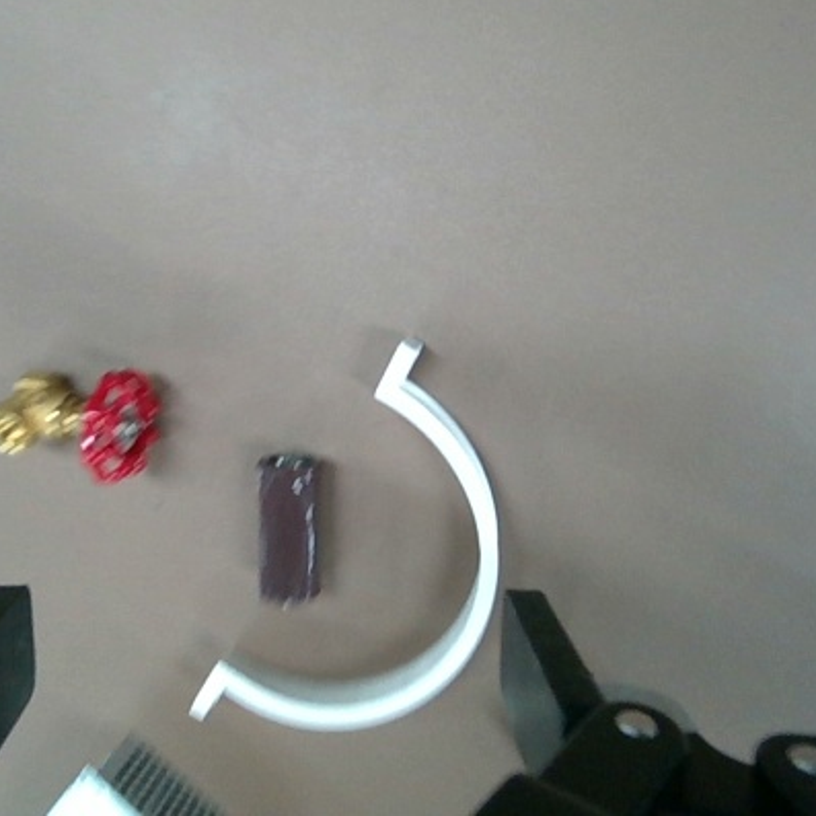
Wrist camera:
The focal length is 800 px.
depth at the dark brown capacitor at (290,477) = 350 millimeters.
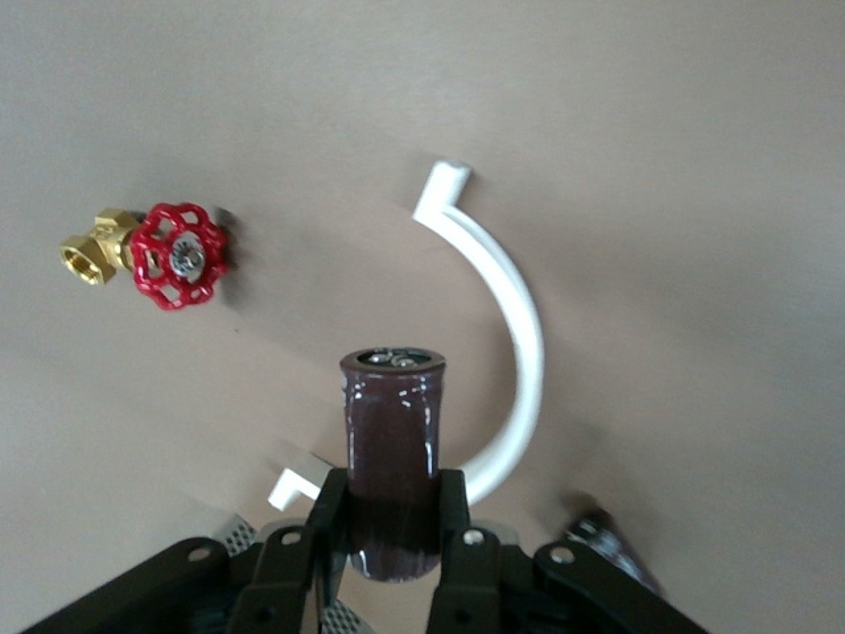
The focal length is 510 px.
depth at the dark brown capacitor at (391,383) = 140 millimeters.
